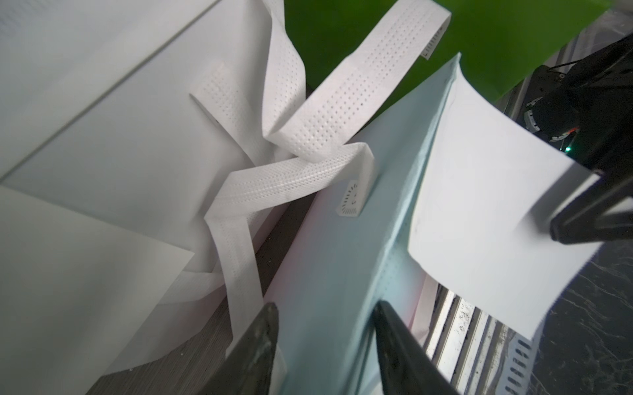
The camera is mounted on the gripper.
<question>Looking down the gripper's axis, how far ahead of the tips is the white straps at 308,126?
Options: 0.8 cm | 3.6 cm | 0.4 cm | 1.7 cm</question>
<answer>3.6 cm</answer>
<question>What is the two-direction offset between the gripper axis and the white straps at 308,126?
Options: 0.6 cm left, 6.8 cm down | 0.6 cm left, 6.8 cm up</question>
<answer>0.6 cm left, 6.8 cm up</answer>
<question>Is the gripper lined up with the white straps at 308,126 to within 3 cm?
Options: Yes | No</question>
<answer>No</answer>
